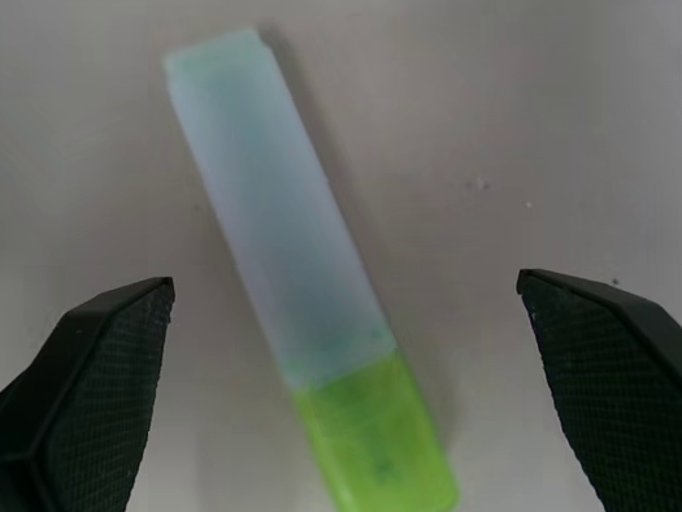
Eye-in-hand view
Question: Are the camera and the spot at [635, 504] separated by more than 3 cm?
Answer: Yes.

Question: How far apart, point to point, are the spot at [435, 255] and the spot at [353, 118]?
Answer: Roughly 4 cm.

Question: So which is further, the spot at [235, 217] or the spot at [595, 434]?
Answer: The spot at [235, 217].

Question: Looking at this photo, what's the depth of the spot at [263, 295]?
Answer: Roughly 11 cm.

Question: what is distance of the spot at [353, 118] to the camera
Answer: Roughly 12 cm.

